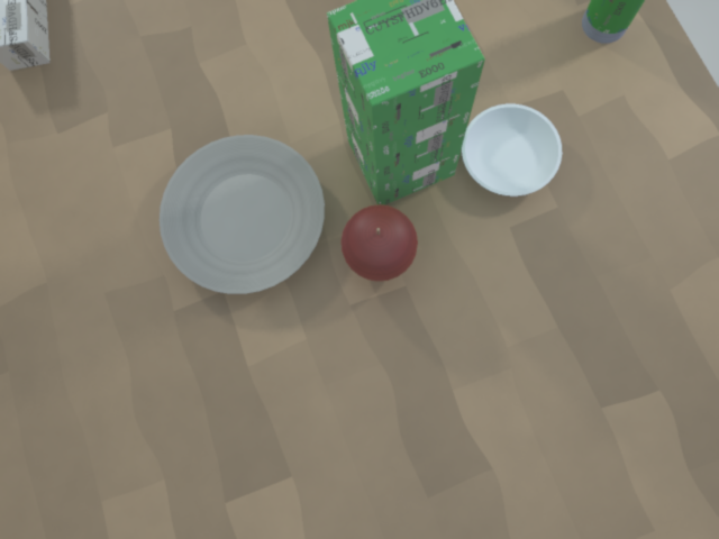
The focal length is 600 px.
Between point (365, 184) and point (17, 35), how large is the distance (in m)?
0.36

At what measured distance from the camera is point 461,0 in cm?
58.6

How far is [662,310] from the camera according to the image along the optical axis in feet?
1.67

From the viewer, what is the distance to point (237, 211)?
1.788ft

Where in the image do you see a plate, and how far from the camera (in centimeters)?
(242, 213), 54.4 centimeters

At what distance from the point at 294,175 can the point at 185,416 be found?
0.758 feet

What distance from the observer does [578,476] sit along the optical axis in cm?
48.2

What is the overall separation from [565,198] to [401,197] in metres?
0.15

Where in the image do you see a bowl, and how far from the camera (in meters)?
[511,149], 0.544 meters

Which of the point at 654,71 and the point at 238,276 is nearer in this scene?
the point at 238,276

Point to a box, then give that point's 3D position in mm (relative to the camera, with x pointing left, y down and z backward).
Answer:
[404,89], at (-28, -109, -360)

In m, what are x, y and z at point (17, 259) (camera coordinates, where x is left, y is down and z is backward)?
(0.316, -0.009, -0.551)

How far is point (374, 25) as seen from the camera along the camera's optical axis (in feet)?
1.22

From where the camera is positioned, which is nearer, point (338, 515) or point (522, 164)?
point (338, 515)

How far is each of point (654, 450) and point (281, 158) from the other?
40.2 centimetres

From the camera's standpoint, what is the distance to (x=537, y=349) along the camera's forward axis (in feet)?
1.66

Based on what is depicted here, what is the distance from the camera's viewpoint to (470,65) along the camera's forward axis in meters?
0.36

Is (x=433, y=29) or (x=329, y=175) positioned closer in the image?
(x=433, y=29)

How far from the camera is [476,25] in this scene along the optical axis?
0.58m

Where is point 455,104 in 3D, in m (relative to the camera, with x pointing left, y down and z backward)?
(-0.065, -0.112, -0.406)
